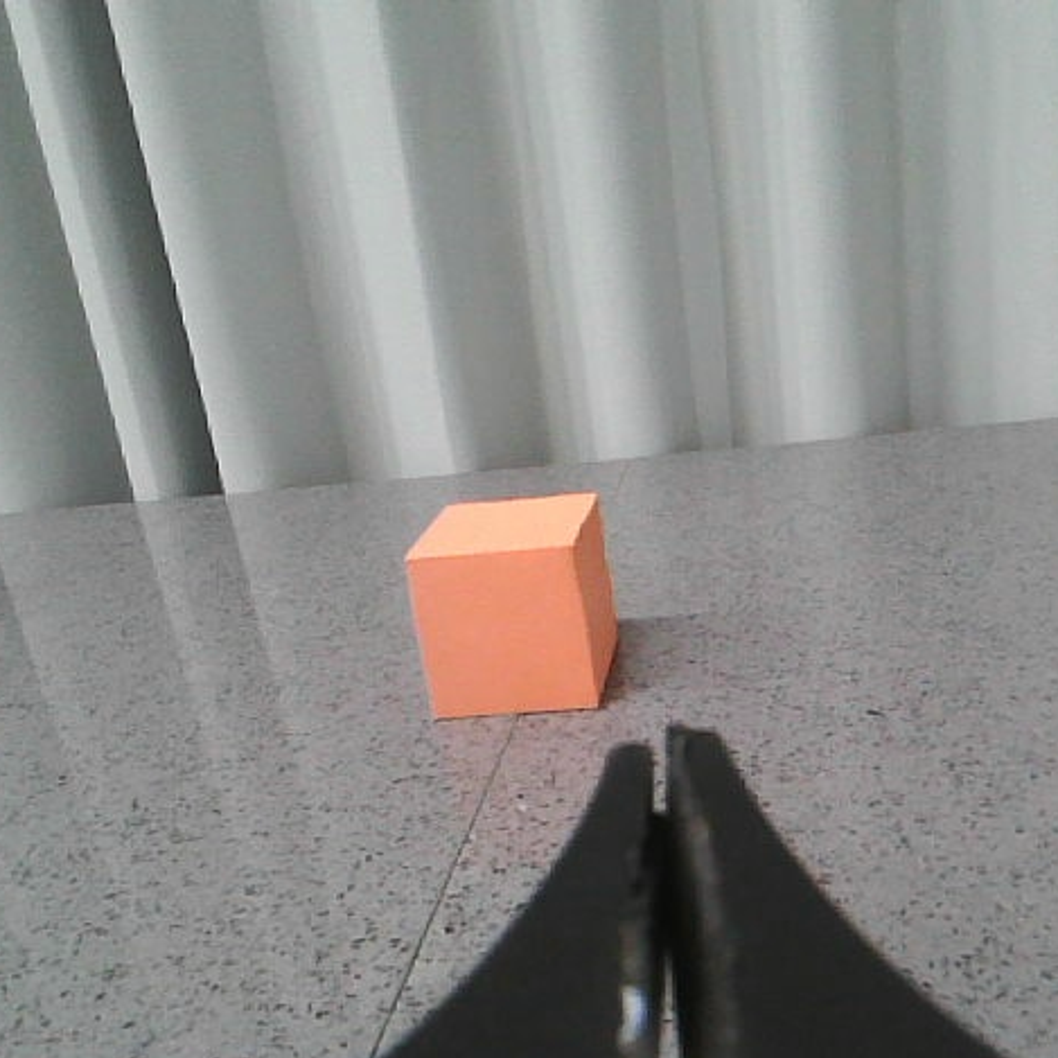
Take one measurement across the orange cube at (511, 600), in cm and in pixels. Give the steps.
True size: about 8.4 cm
Edges: (502, 499), (522, 714)
Apparent size = sqrt((522 - 502)^2 + (714 - 499)^2) = 216 px
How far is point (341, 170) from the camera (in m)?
0.69
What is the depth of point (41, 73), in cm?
67.7
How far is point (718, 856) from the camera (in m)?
0.09
